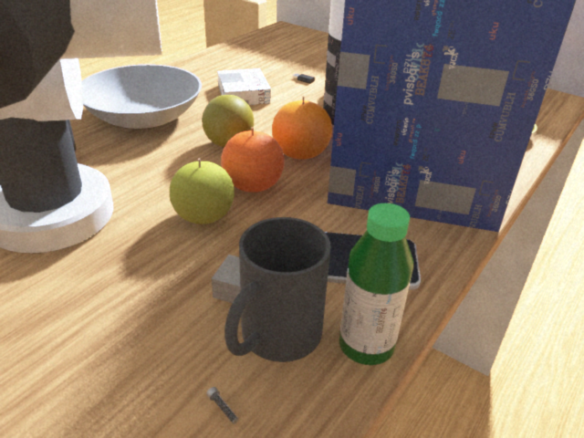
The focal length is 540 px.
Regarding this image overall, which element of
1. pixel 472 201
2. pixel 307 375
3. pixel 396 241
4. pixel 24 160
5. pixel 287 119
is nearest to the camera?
pixel 396 241

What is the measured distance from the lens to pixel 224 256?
56.3cm

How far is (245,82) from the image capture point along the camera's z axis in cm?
87.3

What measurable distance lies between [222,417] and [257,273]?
115mm

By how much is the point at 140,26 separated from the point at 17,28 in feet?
0.185

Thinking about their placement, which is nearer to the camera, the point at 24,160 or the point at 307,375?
the point at 307,375

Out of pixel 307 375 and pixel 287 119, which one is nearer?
pixel 307 375

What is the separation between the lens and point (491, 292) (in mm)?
1246

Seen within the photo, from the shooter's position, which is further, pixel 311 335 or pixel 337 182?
pixel 337 182

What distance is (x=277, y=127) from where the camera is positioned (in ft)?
2.279

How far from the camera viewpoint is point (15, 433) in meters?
0.395

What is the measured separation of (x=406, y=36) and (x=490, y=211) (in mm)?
219

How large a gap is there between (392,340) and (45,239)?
1.176ft

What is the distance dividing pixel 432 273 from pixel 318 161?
245 millimetres

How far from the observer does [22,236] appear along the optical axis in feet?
1.768

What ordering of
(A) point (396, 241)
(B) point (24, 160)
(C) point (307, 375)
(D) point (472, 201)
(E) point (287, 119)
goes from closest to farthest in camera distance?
1. (A) point (396, 241)
2. (C) point (307, 375)
3. (B) point (24, 160)
4. (D) point (472, 201)
5. (E) point (287, 119)

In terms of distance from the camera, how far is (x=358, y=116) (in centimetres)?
57.2

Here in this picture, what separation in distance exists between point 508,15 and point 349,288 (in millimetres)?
286

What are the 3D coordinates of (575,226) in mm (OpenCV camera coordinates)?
(1010, 28, 1911)

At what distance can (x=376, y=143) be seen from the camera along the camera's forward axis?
0.585 m

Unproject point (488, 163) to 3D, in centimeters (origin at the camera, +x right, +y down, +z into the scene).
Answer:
(20.8, -5.8, 56.7)

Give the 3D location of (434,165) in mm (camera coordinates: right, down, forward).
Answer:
(155, -58, 583)

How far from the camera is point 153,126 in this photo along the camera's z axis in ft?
2.534
